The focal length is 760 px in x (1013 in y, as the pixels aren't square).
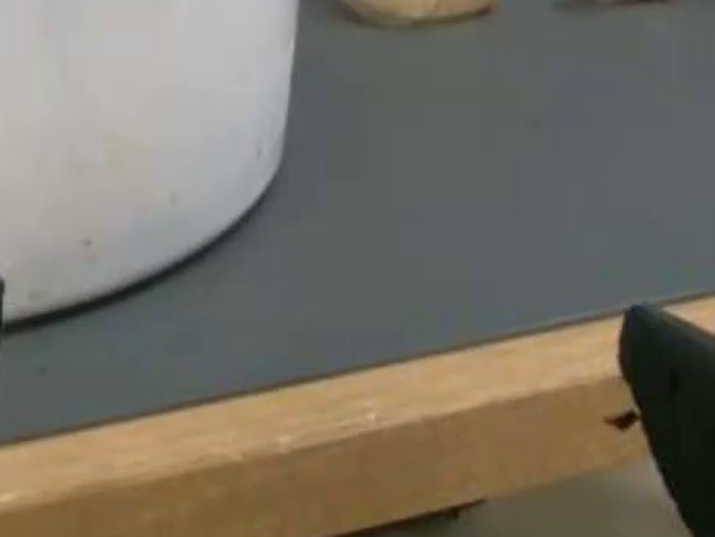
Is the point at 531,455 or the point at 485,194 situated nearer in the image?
the point at 531,455

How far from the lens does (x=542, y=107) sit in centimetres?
31.7

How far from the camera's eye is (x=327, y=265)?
217mm

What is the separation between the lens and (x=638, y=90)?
332 mm

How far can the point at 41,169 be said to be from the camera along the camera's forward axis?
0.164m

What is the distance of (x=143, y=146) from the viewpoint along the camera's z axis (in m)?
0.181

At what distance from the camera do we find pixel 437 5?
0.408 meters

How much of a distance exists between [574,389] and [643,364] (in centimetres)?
5.8

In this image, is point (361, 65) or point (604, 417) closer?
point (604, 417)

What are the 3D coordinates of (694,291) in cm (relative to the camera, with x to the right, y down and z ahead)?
(8.6, 0.5, 20.8)

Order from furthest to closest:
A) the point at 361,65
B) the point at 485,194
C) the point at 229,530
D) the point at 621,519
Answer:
1. the point at 621,519
2. the point at 361,65
3. the point at 485,194
4. the point at 229,530

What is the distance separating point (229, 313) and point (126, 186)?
36 mm

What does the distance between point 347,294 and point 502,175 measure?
0.277 ft

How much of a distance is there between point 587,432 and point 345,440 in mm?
60

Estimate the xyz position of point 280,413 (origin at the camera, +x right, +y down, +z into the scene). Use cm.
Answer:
(-1.7, 2.4, 16.5)

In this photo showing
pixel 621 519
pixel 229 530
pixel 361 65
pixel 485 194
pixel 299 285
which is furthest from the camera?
pixel 621 519

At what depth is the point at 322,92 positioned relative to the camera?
1.094 ft

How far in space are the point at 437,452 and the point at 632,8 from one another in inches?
12.62

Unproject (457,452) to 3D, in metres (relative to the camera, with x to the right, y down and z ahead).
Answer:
(0.022, 0.031, 0.175)

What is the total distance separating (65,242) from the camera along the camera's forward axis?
17.7 cm

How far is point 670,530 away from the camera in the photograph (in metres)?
1.306

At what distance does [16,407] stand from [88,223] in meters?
0.038
